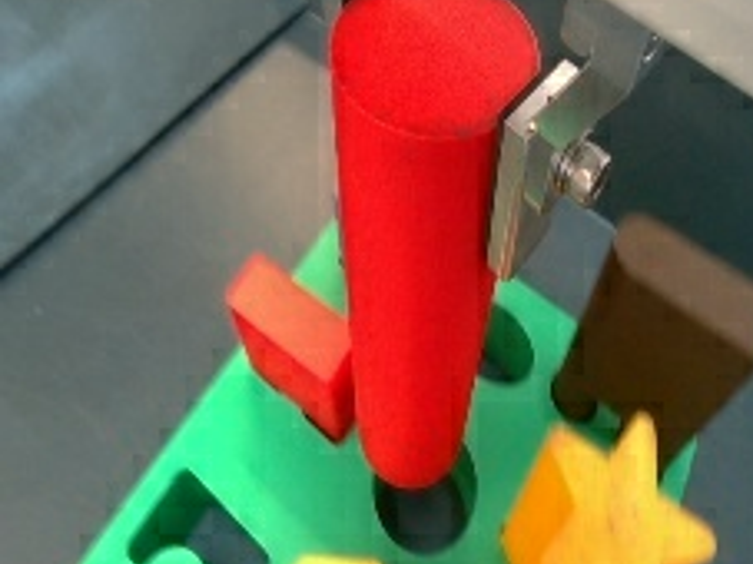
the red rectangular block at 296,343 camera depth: 237 millimeters.
